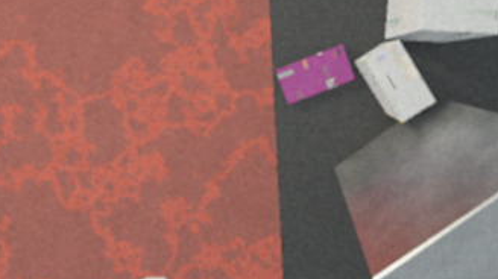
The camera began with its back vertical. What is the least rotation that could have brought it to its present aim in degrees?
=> 81 deg
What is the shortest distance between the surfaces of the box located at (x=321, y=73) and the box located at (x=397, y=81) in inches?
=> 0.2 inches
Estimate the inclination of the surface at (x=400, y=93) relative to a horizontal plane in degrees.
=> 0 deg
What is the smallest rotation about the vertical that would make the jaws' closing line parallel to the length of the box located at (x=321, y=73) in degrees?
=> 22 deg
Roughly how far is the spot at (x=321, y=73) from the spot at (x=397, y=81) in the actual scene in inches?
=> 3.3 inches
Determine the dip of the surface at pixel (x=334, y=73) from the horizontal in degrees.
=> 0 deg
